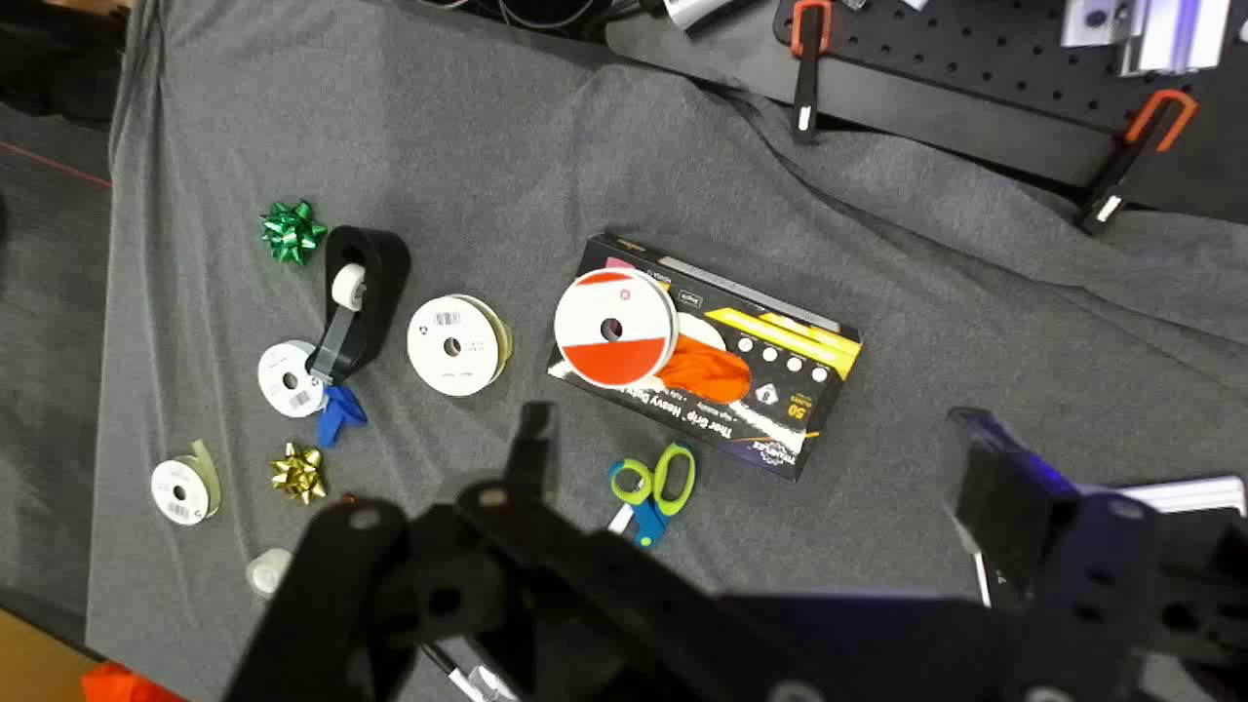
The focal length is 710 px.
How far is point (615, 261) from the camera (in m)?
0.63
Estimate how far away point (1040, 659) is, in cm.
7.4
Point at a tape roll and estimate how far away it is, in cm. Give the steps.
Position in the image: (617, 332)
Edges: (556, 336), (675, 318)
Size in pixels = sqrt((675 - 556)^2 + (336 - 318)^2) = 120 px
Physical size ≈ 10.6 cm
Distance = focal length * physical size / size in pixels = 710 * 10.6 / 120 = 62.7 cm
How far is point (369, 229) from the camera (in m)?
0.72
